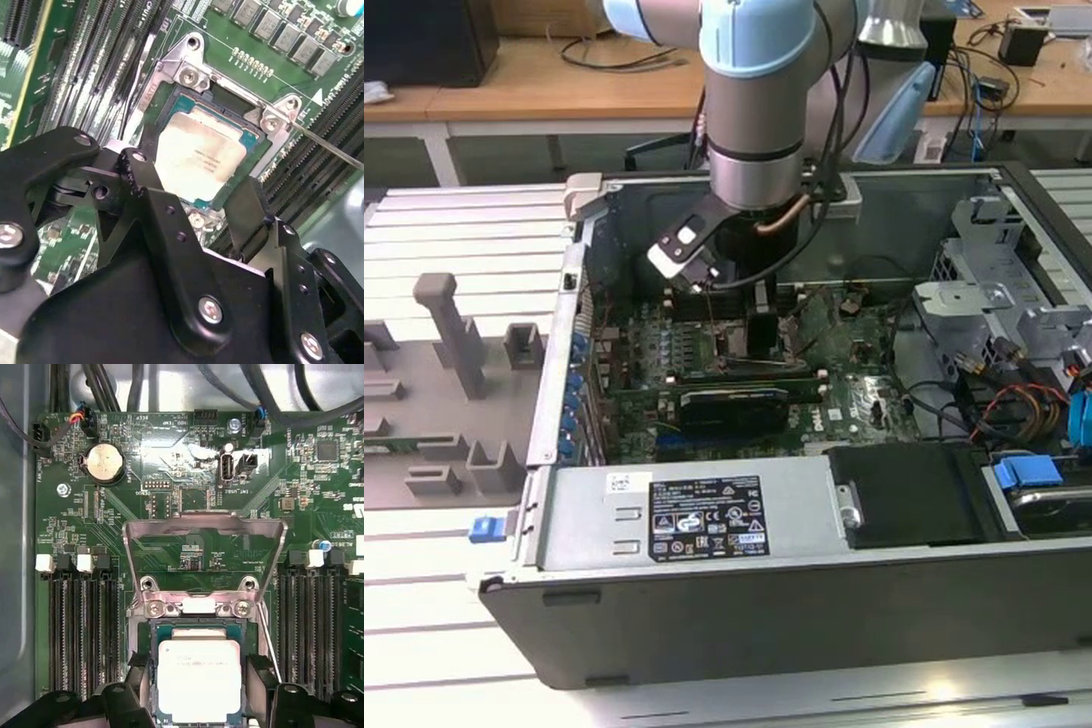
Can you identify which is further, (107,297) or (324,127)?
(324,127)

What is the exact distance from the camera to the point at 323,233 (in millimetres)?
182

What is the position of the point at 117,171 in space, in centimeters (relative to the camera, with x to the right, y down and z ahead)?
(-2.4, -0.4, 11.2)

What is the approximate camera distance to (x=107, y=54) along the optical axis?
13.4 centimetres

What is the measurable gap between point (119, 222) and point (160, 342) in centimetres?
5.2

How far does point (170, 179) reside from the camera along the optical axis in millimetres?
163

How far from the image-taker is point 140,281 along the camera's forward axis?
71 millimetres

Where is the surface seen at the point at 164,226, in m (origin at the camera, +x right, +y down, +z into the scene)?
(-0.005, 0.012, 0.081)

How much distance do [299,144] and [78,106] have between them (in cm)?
11.6

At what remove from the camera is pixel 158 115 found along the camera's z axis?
0.490 ft

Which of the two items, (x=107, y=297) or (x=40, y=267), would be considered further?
(x=40, y=267)

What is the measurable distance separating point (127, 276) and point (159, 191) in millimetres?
32

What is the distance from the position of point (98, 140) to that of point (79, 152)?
0.059m

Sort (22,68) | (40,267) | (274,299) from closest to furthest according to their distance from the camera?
1. (274,299)
2. (22,68)
3. (40,267)

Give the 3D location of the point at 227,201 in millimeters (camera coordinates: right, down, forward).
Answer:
(24, 10, 158)

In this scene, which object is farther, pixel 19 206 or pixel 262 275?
pixel 262 275

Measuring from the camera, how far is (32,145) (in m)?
0.090

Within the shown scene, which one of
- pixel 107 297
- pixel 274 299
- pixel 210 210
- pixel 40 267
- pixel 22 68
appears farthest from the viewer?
pixel 40 267

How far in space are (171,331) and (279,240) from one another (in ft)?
0.207

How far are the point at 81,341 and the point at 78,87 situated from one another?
119mm

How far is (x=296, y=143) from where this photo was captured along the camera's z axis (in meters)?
0.160

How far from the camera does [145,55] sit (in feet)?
0.443

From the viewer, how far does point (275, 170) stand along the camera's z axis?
0.551 feet
